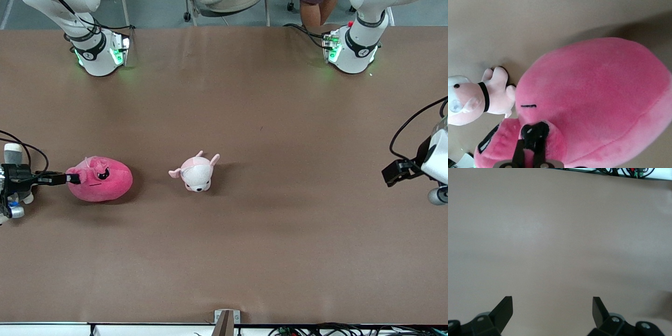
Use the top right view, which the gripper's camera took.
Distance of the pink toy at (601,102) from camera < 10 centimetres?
no
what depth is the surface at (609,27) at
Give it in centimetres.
approx. 30.0 centimetres
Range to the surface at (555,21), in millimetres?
approx. 345 millimetres
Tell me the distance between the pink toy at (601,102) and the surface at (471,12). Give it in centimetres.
approx. 41.2 centimetres
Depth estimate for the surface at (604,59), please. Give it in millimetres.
approx. 207 millimetres
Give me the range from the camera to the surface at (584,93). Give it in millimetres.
approx. 184 millimetres
